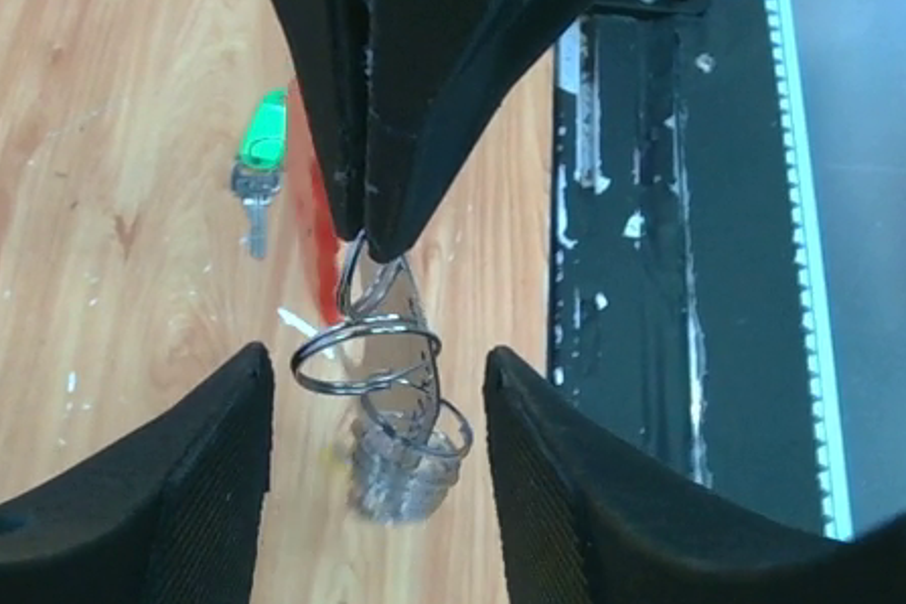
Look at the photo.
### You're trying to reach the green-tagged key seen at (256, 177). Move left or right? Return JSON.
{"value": "left"}

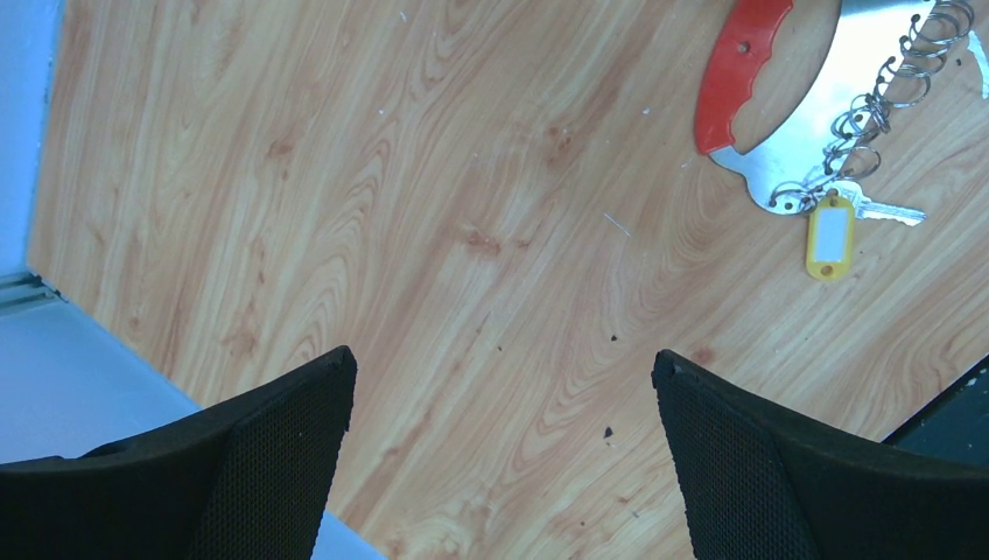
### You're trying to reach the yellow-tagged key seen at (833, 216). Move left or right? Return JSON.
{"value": "right"}

